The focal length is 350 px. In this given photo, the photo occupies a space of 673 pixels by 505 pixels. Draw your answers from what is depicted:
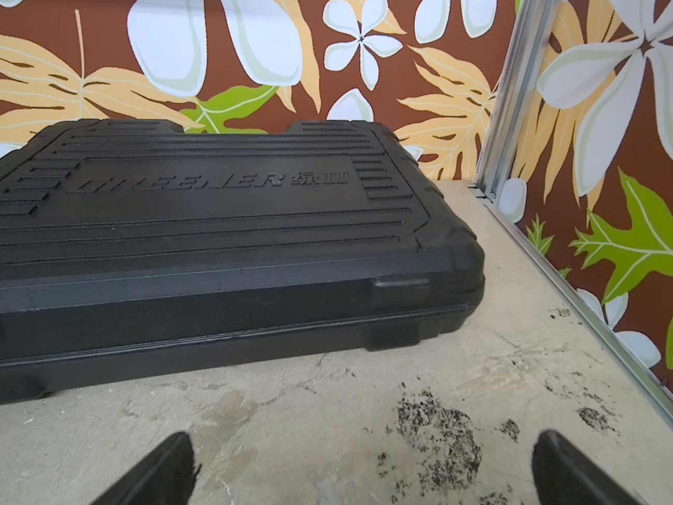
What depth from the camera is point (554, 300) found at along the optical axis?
0.304m

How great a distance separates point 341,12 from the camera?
1.335ft

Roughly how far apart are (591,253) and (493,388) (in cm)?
23.4

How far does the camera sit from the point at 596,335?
0.896 ft

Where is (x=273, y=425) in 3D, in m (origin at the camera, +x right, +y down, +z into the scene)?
(-0.037, 0.097, 0.214)

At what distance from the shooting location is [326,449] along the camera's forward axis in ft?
0.668

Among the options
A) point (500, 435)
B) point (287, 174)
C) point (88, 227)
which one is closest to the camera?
point (500, 435)

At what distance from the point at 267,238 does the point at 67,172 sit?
0.596 feet

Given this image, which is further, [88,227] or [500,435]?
[88,227]

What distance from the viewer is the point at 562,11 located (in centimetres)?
39.5

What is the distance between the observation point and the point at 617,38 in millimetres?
325

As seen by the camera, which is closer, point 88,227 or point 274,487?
point 274,487

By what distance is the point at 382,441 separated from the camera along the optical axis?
0.207 m

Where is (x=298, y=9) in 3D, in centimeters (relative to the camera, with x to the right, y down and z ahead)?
(-4.2, -25.9, 40.1)

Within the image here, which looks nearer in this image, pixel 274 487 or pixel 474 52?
pixel 274 487

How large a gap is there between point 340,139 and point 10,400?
12.46 inches

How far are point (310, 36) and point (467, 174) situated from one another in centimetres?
29.5

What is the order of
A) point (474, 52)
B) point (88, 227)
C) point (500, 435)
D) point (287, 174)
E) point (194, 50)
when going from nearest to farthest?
point (500, 435) → point (88, 227) → point (287, 174) → point (194, 50) → point (474, 52)

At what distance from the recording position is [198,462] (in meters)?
0.198

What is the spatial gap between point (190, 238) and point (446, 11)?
39.9 centimetres

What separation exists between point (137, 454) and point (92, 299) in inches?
3.29

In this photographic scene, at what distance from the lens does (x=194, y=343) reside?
0.692ft

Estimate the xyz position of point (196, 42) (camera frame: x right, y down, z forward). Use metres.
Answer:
(-0.157, -0.223, 0.408)
